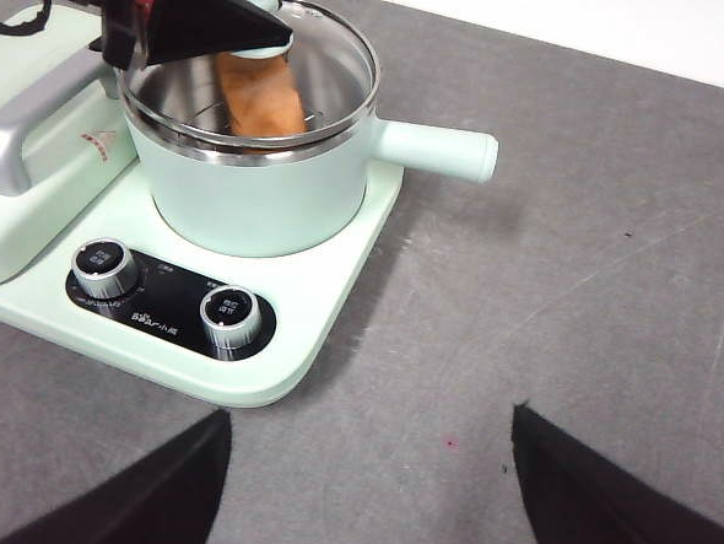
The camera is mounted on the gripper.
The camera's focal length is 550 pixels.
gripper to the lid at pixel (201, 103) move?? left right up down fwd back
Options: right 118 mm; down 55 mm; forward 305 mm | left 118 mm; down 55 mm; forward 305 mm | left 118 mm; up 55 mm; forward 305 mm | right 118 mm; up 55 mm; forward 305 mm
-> left 118 mm; up 55 mm; forward 305 mm
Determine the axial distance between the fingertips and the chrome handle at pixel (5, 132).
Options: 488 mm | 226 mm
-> 226 mm
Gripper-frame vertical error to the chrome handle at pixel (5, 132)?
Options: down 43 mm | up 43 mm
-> up 43 mm
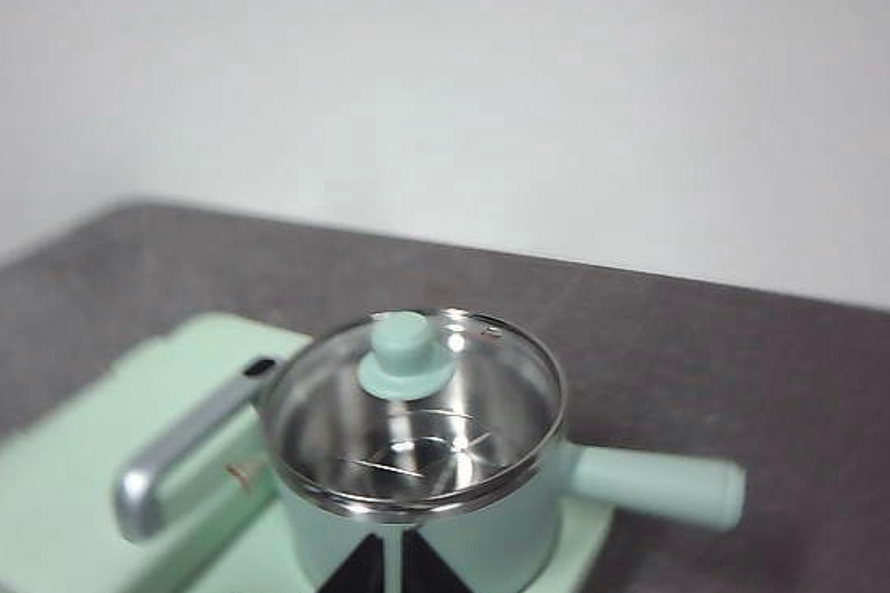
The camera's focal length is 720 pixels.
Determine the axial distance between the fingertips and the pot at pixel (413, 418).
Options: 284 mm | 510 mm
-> 284 mm
